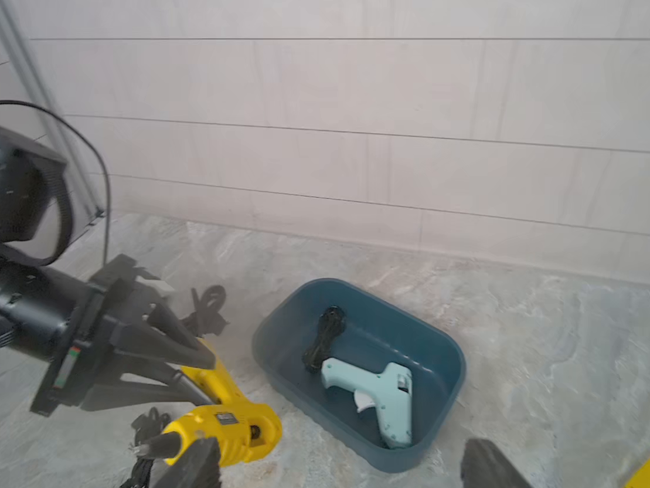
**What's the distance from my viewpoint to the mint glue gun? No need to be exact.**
47 cm.

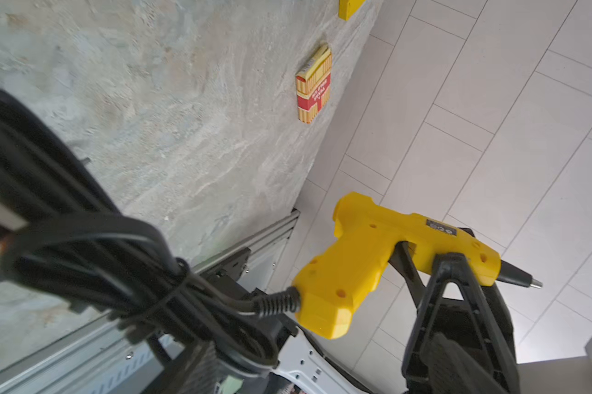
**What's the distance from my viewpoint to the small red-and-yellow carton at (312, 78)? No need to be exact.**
43 cm.

